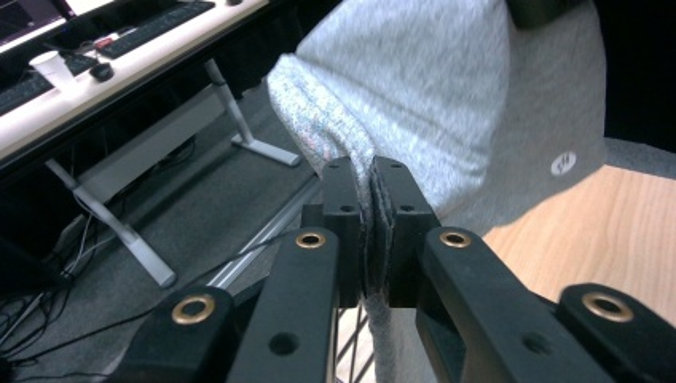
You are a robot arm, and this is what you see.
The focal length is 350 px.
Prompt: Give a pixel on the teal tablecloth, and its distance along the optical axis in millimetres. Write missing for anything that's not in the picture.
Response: missing

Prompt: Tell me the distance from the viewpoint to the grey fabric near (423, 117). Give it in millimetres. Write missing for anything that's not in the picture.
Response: I'd estimate 171 millimetres.

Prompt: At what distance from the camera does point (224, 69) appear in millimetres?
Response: It's roughly 2076 millimetres from the lens.

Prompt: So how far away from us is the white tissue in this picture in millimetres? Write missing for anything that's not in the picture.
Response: missing

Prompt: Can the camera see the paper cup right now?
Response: Yes.

